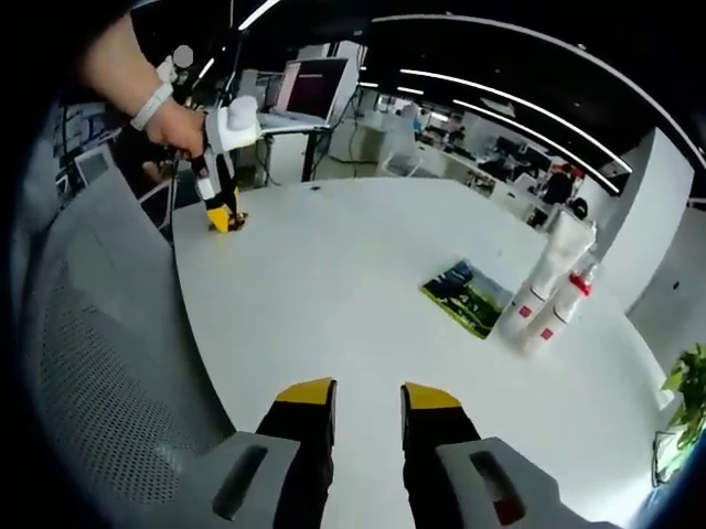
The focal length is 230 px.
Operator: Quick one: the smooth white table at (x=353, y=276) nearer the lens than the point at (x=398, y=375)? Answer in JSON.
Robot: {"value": false}
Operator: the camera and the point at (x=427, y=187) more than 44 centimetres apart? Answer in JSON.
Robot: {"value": true}
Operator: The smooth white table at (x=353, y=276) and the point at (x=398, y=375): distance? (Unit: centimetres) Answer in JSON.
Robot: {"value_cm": 14.3}
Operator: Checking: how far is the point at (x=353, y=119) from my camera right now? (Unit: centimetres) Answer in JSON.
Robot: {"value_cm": 295.3}
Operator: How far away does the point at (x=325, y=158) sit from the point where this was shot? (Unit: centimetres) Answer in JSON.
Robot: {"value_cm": 340.6}
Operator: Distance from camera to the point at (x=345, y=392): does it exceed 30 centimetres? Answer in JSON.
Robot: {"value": false}
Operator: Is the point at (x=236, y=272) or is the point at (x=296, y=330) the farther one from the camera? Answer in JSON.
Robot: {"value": "point at (x=236, y=272)"}
